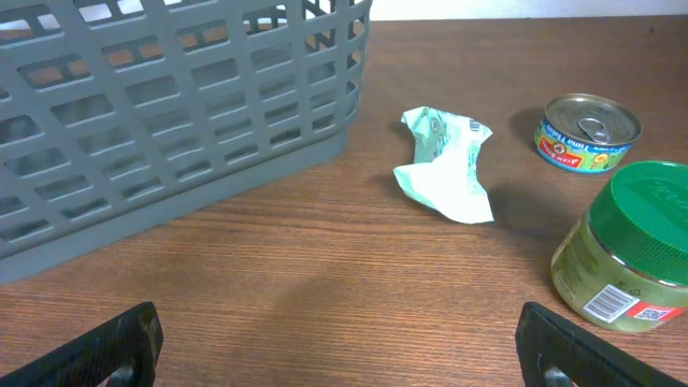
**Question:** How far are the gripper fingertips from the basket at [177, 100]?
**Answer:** Distance from the claw tips to the basket is estimated at 17.7 cm.

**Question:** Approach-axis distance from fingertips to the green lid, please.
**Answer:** The fingertips would draw even with the green lid after a forward move of 8.3 cm.

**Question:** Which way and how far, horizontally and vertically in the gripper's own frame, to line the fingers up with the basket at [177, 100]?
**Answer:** The sideways and vertical offset from the gripper's axis to the basket at [177, 100] is 10.0 cm left and 3.4 cm up.

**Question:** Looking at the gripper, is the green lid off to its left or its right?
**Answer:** Aligning the TCP with the green lid requires a shift to the right.

